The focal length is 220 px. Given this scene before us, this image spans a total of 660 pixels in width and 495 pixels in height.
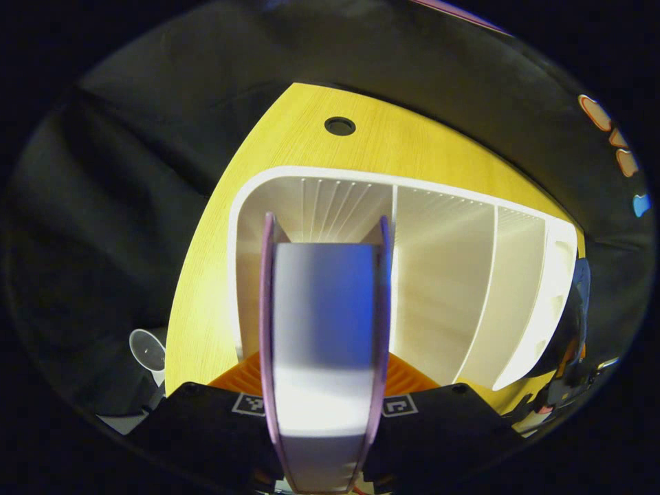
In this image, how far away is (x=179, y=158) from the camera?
1.229ft

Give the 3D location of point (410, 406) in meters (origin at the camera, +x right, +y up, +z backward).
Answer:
(0.032, -0.070, -0.060)

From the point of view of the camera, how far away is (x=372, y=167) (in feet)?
1.008

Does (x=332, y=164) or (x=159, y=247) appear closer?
(x=332, y=164)

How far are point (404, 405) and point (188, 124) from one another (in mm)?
518

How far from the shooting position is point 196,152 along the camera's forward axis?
0.381 m

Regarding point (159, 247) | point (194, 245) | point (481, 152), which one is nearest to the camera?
point (194, 245)

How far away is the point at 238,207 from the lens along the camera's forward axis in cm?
10.2

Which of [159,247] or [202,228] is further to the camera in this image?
[159,247]

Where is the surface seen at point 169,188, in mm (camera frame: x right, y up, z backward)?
(-397, 172, -423)

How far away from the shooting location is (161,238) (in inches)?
19.27

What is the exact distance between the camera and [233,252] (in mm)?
103

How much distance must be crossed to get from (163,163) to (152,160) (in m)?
0.036

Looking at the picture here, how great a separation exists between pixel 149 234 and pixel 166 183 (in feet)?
0.544

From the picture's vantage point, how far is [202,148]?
1.237 feet

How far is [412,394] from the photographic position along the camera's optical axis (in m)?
0.069

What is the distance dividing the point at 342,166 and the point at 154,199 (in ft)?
1.523
